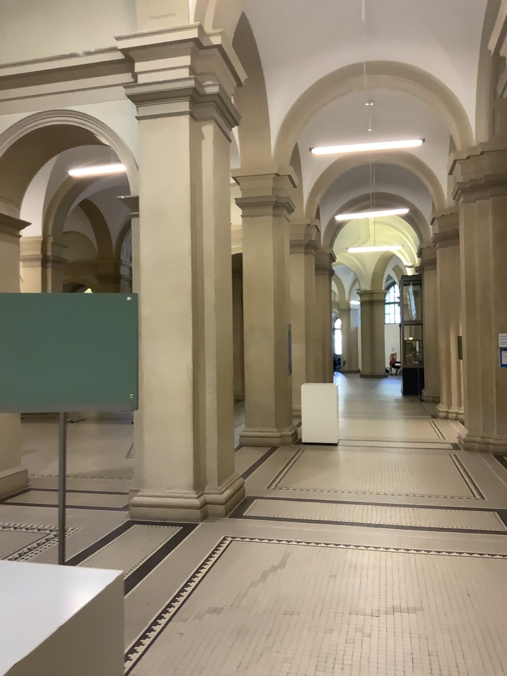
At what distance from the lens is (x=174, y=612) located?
135 inches

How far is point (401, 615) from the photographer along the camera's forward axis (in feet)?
11.1

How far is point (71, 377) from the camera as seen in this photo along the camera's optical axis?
192 cm

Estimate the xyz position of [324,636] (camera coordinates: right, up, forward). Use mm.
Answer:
(403, -1701, 3145)

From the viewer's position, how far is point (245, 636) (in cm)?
315

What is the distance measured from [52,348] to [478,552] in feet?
12.5

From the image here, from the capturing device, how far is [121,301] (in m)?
1.95

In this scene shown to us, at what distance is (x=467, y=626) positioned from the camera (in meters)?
3.26

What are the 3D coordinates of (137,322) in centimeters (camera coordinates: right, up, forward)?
(-41, 3, 200)

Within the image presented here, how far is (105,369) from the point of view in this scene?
193 cm

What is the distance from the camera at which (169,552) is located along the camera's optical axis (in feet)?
14.4

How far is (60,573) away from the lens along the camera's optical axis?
1.52m

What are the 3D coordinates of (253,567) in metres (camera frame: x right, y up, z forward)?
(0.01, -1.72, 4.11)

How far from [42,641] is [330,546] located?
3.61 meters
